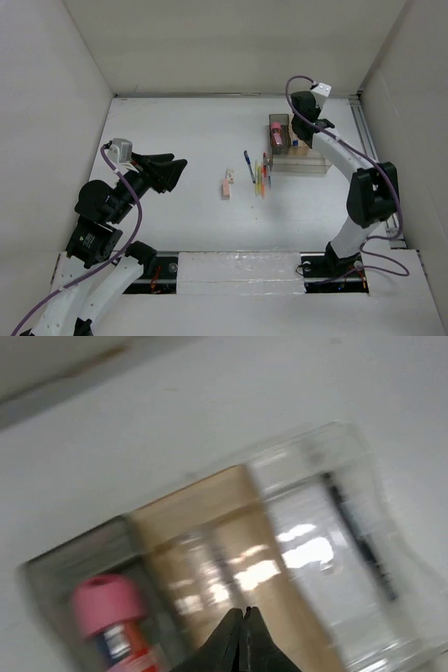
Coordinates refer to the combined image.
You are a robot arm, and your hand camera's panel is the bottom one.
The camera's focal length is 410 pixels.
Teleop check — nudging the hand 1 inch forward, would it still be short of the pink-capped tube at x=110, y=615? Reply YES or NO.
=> YES.
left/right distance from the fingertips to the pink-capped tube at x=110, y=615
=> Left 3.7 inches.
